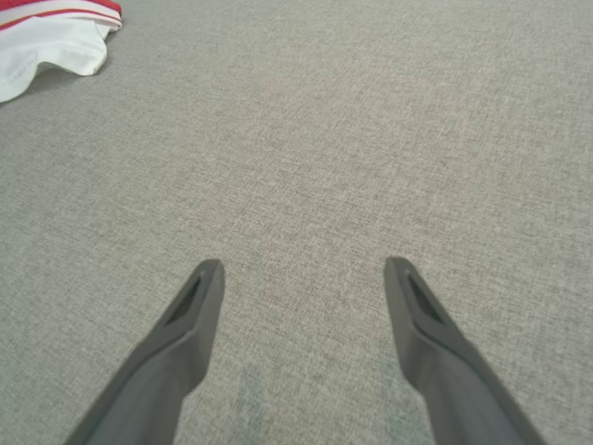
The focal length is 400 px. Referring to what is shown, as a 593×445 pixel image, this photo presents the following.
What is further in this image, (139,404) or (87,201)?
(87,201)

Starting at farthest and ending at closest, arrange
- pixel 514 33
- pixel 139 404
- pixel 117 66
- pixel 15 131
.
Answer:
pixel 117 66, pixel 15 131, pixel 514 33, pixel 139 404

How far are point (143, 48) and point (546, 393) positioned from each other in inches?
13.35

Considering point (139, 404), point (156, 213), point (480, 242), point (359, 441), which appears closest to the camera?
point (139, 404)

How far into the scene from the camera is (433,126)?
20.1 cm

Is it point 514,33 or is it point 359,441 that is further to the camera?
point 514,33

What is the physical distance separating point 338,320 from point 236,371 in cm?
4.1

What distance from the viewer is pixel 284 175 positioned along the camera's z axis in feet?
0.646

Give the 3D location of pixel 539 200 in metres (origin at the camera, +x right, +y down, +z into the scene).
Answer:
(0.098, -0.009, 0.163)

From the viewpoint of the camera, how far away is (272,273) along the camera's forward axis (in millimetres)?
164

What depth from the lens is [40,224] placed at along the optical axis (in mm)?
212

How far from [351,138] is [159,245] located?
108mm

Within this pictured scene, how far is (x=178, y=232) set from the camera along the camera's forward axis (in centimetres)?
18.8

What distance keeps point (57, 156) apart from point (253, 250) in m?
0.157

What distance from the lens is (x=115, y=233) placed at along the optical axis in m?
0.196

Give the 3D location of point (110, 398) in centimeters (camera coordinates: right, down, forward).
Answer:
(-3.1, 3.0, 6.5)

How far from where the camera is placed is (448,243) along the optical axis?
0.157 m

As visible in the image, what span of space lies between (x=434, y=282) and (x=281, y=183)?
8.4cm

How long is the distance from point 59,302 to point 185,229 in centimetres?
6.6

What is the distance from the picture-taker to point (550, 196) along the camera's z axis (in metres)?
0.163

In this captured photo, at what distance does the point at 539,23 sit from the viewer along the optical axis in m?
0.258

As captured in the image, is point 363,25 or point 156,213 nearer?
point 156,213

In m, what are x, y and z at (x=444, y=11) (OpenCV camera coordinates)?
(0.104, -0.148, 0.287)
